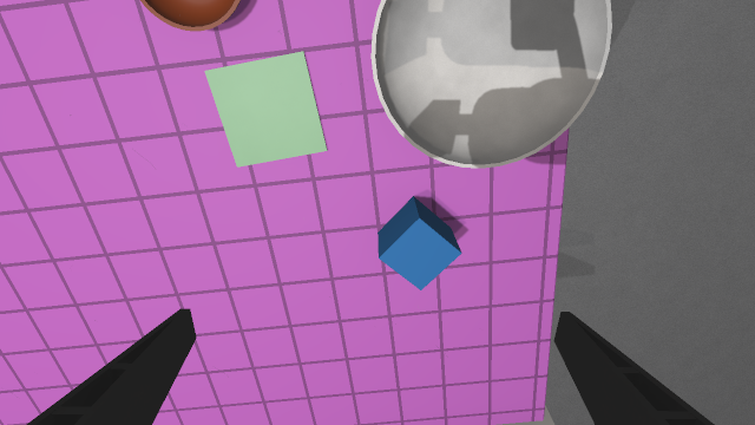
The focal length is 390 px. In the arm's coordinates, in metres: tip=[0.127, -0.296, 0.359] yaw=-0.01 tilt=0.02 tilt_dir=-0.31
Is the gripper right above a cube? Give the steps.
Cube: at (417, 243)
Spot straight below the gripper: (372, 124)
Offset right in the image ≈ 0.038 m
Offset up in the image ≈ -0.092 m
Image right, in the arm's axes = (cos(yaw), sin(yaw)) = (cos(-0.01), sin(-0.01)) = (1.000, -0.010)
Image up, in the arm's axes = (-sin(yaw), cos(yaw)) = (0.010, 1.000)
Move = offset right × image right + offset up × image up = 0.038 × (1.000, -0.010) + (-0.092) × (0.010, 1.000) = (0.037, -0.092) m
Goal = tip + move = (0.127, -0.296) + (0.037, -0.092) = (0.164, -0.388) m
Length of the move = √(0.037² + (-0.092)²) = 0.099 m
Lined up (within 0.02 m)? 0.099 ≥ 0.02, so no
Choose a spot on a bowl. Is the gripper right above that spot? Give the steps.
Bowl: at (487, 73)
Spot straight below the gripper: (372, 124)
Offset right in the image ≈ 0.096 m
Offset up in the image ≈ 0.045 m
Image right, in the arm's axes = (cos(yaw), sin(yaw)) = (cos(-0.01), sin(-0.01)) = (1.000, -0.010)
Image up, in the arm's axes = (-sin(yaw), cos(yaw)) = (0.010, 1.000)
Move = offset right × image right + offset up × image up = 0.096 × (1.000, -0.010) + 0.045 × (0.010, 1.000) = (0.096, 0.044) m
Goal = tip + move = (0.127, -0.296) + (0.096, 0.044) = (0.223, -0.252) m
Length of the move = √(0.096² + 0.044²) = 0.106 m
Lined up (within 0.02 m)? 0.106 ≥ 0.02, so no
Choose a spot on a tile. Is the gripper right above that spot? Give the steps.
Tile: at (268, 109)
Spot straight below the gripper: (372, 124)
Offset right in the image ≈ -0.091 m
Offset up in the image ≈ 0.013 m
Image right, in the arm's axes = (cos(yaw), sin(yaw)) = (cos(-0.01), sin(-0.01)) = (1.000, -0.010)
Image up, in the arm's axes = (-sin(yaw), cos(yaw)) = (0.010, 1.000)
Move = offset right × image right + offset up × image up = -0.091 × (1.000, -0.010) + 0.013 × (0.010, 1.000) = (-0.091, 0.014) m
Goal = tip + move = (0.127, -0.296) + (-0.091, 0.014) = (0.036, -0.282) m
Length of the move = √((-0.091)² + 0.014²) = 0.092 m
Lined up (within 0.02 m)? 0.092 ≥ 0.02, so no
